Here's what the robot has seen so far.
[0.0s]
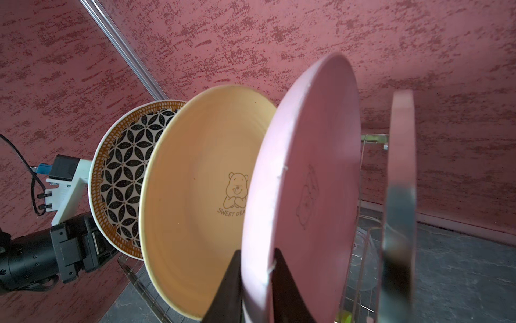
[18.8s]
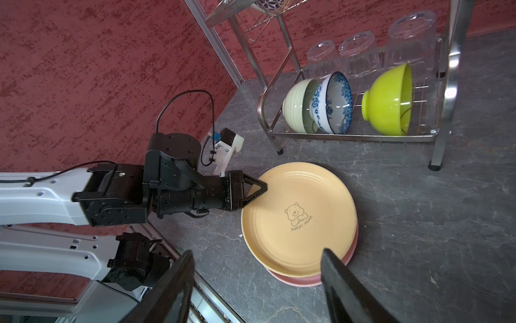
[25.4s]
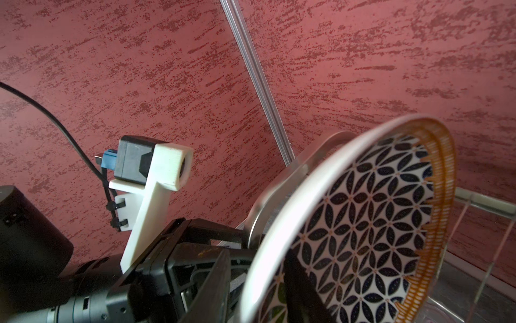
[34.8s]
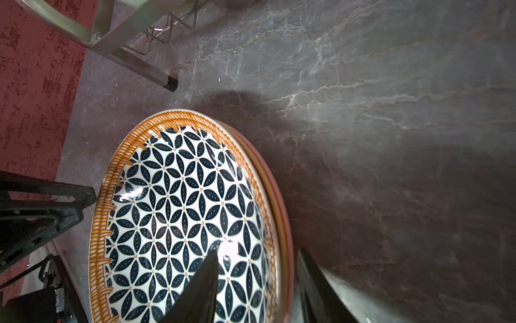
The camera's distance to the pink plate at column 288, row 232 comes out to 10.5 cm.
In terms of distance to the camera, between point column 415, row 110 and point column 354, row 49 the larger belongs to point column 354, row 49.
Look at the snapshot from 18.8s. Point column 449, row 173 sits 29.7 cm from the camera.
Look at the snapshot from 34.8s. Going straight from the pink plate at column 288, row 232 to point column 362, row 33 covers 13.6 cm.
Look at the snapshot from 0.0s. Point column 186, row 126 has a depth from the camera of 12.9 cm.
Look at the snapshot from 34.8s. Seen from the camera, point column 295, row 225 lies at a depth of 13.6 cm.
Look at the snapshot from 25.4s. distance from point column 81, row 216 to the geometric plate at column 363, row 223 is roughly 63.4 cm
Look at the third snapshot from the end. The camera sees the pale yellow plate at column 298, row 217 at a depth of 35.1 cm.
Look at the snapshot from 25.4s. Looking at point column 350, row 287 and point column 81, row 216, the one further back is point column 81, row 216.
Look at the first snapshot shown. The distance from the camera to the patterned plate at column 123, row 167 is 22.1 cm.
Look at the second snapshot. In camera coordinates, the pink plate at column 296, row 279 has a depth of 29.4 cm.
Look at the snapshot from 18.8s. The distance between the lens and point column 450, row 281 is 23.5 cm.
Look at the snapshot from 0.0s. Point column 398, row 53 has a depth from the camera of 25.6 cm.
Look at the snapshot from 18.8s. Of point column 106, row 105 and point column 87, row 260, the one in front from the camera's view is point column 87, row 260.
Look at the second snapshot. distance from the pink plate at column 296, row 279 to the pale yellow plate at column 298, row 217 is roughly 9.6 cm
